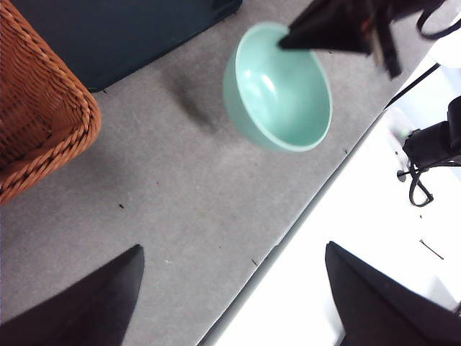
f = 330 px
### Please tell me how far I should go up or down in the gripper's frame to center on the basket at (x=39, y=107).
22mm up

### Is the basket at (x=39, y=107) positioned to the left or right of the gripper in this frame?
Left

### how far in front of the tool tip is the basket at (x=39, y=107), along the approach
196mm

